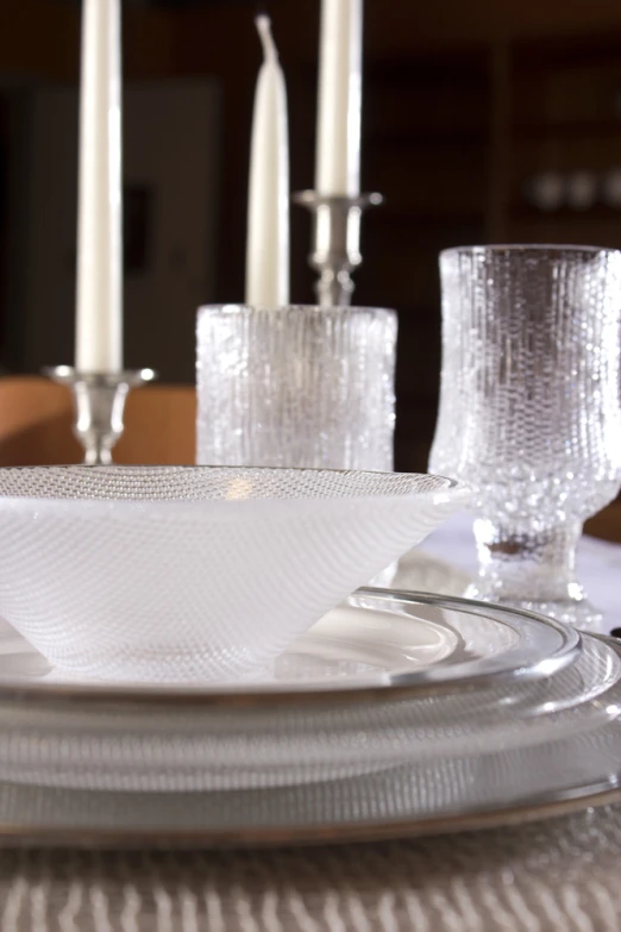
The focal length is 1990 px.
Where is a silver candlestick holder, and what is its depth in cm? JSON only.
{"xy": [336, 242], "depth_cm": 101.0}
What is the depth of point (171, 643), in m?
0.586
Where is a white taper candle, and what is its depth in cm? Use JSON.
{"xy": [268, 185], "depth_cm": 102.0}
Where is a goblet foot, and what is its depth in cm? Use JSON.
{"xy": [549, 608], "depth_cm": 80.9}
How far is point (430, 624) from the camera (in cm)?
63.8
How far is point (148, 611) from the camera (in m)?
0.579
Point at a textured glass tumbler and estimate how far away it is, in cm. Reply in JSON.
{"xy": [296, 386], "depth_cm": 86.9}
